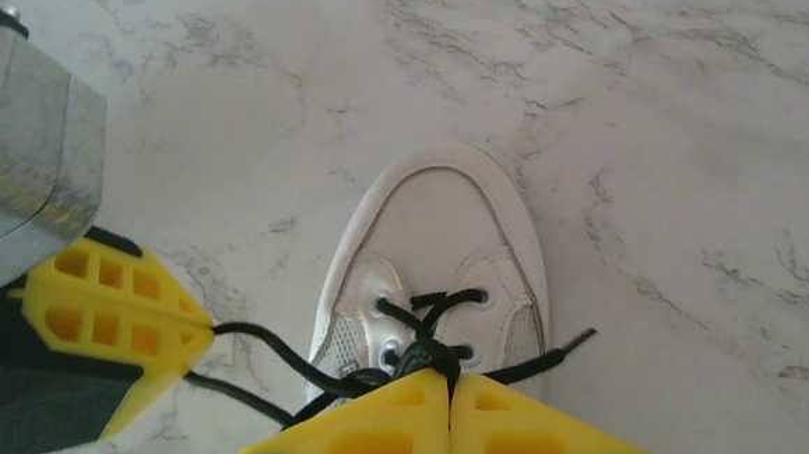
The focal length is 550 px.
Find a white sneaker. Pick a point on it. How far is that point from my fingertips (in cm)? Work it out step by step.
Where the fingertips would meet: pixel (450, 403), depth ≈ 9.3 cm
White sneaker: pixel (442, 225), depth ≈ 19.7 cm
Ahead = object depth − fingertip depth = 19.7 − 9.3 = 10.4 cm
Right of the fingertips ≈ -0.2 cm
Down from the fingertips ≈ -2.4 cm
Total distance = √(ahead² + right² + down²) = √(10.4² + (-0.2)² + (-2.4)²) = 10.7 cm
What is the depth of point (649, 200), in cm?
23.8
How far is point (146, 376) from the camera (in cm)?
15.4
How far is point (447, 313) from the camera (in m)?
0.171
